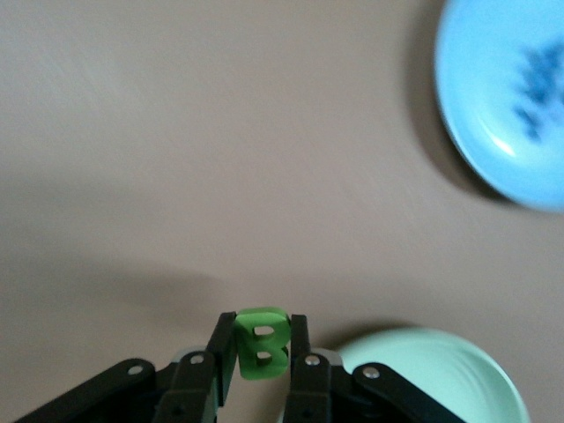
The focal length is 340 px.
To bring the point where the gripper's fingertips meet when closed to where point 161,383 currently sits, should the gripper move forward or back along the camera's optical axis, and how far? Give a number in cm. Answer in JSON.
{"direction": "back", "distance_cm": 5.4}

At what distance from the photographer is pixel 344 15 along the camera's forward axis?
0.783ft

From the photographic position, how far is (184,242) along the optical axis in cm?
23.5

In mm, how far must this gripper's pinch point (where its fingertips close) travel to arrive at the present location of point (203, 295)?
88

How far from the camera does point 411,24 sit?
0.245m

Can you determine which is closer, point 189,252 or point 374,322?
point 189,252

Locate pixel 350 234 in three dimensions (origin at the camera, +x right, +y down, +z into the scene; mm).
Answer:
(48, 14, 249)

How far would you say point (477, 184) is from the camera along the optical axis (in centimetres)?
26.0

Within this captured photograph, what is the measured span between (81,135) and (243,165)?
107 mm

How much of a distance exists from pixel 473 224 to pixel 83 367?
0.301 meters

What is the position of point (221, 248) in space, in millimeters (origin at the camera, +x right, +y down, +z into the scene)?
(-44, 23, 238)

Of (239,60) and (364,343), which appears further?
(364,343)

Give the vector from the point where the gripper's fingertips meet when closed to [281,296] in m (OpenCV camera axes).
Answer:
(0.008, -0.004, 0.081)

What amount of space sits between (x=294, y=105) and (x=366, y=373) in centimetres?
18.3

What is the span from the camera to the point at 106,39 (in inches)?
8.69

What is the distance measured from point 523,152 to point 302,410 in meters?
0.263

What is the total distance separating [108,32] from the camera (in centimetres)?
22.1

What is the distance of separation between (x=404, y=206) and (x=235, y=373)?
173 millimetres

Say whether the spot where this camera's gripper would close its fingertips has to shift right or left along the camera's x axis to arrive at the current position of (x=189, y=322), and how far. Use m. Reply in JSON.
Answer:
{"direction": "left", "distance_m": 0.057}

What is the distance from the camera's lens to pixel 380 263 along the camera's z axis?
254 millimetres

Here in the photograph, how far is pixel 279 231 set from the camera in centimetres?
24.3

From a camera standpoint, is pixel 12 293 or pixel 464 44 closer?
pixel 12 293

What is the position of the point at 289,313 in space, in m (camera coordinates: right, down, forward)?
(0.003, 0.071, 0.247)

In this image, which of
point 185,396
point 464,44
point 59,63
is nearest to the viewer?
point 185,396

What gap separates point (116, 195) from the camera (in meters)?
0.227

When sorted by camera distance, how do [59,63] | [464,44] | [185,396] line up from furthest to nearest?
1. [464,44]
2. [59,63]
3. [185,396]

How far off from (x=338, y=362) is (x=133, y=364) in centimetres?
8.7
